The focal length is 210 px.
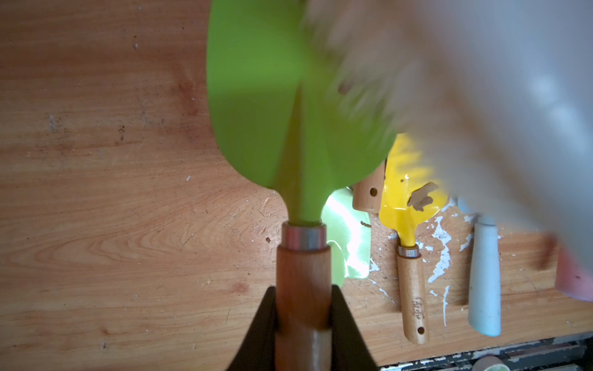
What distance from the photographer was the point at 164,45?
15.8 centimetres

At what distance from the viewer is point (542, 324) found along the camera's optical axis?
25.4 centimetres

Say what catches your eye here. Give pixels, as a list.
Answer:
- trowel [272, 96]

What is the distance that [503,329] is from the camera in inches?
9.82

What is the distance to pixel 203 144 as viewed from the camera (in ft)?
0.57

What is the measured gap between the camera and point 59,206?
0.562 feet

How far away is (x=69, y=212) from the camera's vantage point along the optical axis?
0.17 m

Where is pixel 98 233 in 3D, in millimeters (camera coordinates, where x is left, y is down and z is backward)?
(174, 43, -179)

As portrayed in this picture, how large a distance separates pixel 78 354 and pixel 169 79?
25.6cm

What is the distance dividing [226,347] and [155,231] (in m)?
0.13

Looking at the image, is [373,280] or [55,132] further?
[373,280]

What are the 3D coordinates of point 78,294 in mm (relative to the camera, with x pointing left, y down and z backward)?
(200, 97, -187)

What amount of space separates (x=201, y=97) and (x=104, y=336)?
9.06 inches

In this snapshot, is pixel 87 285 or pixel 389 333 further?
pixel 389 333

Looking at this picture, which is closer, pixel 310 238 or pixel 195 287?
pixel 310 238

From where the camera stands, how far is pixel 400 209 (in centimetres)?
20.2

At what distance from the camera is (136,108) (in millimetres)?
164
